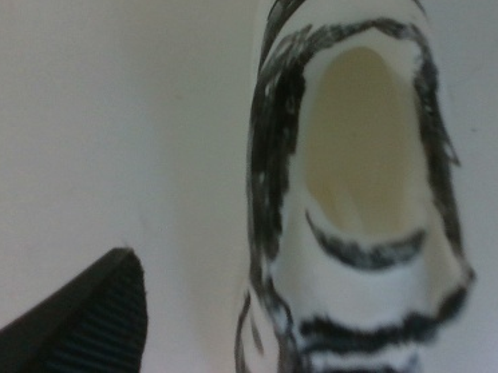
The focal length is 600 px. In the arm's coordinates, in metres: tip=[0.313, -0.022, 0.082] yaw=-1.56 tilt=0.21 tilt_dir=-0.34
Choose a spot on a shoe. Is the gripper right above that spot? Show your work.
Shoe: at (359, 273)
Spot straight below the gripper: (324, 298)
Error right in the picture ≈ 0.006 m
Error up in the picture ≈ 0.006 m
Picture right, in the arm's axes = (cos(yaw), sin(yaw)) = (cos(-1.56), sin(-1.56)) = (0.011, -1.000)
Picture up, in the arm's axes = (-sin(yaw), cos(yaw)) = (1.000, 0.011)
Move = error right · picture right + error up · picture up = 0.006 · (0.011, -1.000) + 0.006 · (1.000, 0.011) = (0.006, -0.006) m
New position = tip + move = (0.313, -0.022) + (0.006, -0.006) = (0.319, -0.028) m
Length of the move = √(0.006² + (-0.006)²) = 0.008 m
Lined up (within 0.02 m)? 0.008 < 0.02, so yes
